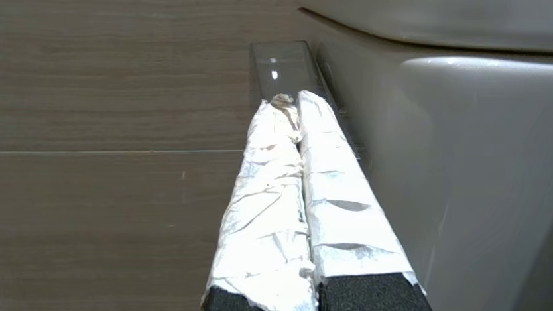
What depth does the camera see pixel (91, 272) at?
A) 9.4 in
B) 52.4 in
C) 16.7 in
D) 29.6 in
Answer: C
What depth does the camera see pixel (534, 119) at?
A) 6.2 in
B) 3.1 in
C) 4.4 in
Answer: C
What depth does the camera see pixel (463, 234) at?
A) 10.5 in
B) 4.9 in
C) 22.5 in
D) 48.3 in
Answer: B
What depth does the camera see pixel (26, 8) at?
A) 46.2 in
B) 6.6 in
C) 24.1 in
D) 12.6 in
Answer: D
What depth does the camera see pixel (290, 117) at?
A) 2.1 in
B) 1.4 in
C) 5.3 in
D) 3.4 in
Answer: C
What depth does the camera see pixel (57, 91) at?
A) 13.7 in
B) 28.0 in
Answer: A
